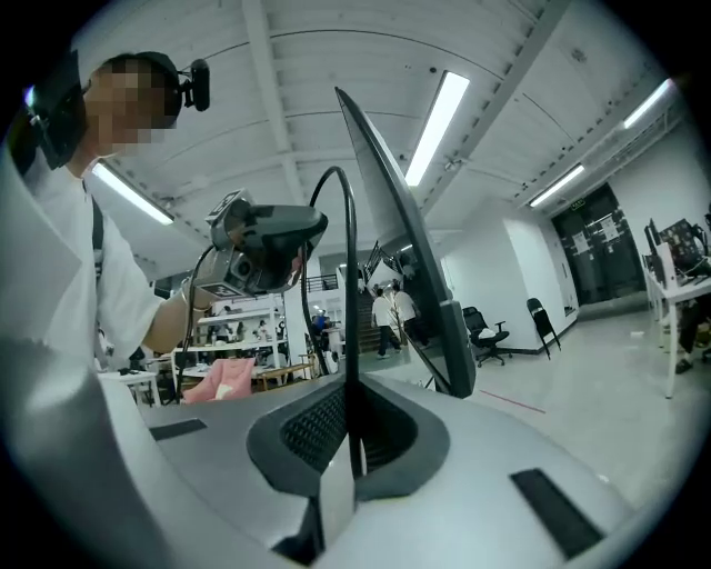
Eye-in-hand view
> How far is the spot at 507,309 from where the picture was taken in feet? Format: JSON
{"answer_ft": 7.9}
> What's the depth of the spot at 441,209 in this frame in feet? Format: JSON
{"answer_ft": 8.9}
> Figure out the depth difference between the spot at 453,199 and the closer spot at 336,138
(Unit: feet) Format: JSON
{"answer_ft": 3.6}
> Say the depth of the spot at 454,176. (Unit: feet) Format: JSON
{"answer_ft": 5.7}
> What's the camera-distance offset of the spot at 506,322 beyond the spot at 293,209 in feet? Format: JSON
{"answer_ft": 7.4}
> How far is it from the spot at 336,138 over to the spot at 506,322 in feet? Format: JSON
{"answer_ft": 12.4}
